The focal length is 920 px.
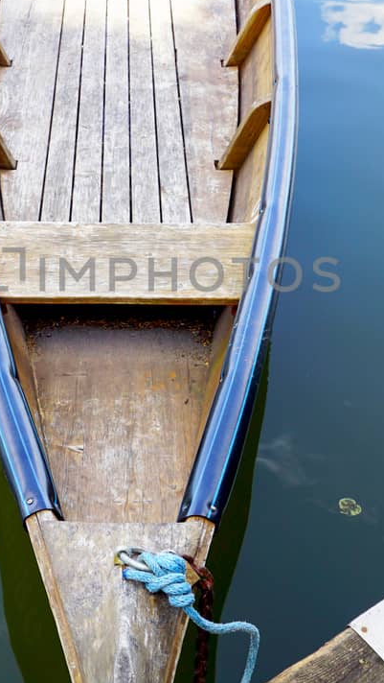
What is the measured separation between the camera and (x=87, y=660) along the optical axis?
7.81 feet

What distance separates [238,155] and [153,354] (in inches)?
51.5

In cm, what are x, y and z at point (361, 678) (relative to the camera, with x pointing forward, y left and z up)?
(274, -47, -95)

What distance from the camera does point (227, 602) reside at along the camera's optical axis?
359cm

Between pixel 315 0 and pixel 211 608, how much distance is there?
20.2 ft

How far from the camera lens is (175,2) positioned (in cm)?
578

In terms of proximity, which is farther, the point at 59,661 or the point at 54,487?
the point at 59,661

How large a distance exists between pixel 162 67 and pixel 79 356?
224 centimetres

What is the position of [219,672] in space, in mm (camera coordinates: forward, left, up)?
(3402, -92, -1175)

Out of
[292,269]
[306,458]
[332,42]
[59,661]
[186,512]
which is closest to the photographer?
[186,512]

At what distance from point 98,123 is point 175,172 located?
59 cm

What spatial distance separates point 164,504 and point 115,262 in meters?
1.08

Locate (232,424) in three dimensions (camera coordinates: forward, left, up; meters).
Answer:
(2.97, -0.12, -0.26)

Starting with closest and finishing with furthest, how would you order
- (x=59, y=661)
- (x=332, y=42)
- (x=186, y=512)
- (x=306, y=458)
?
1. (x=186, y=512)
2. (x=59, y=661)
3. (x=306, y=458)
4. (x=332, y=42)

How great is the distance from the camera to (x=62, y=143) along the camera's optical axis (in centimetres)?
469

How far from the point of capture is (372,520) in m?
3.93

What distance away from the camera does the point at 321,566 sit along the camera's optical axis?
3.75 meters

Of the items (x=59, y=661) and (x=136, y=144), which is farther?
(x=136, y=144)

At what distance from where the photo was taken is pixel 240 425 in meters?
2.99

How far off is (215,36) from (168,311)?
2.35 m

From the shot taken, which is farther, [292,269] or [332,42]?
[332,42]

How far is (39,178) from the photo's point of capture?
14.7 ft

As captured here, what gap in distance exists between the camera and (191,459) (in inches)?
132
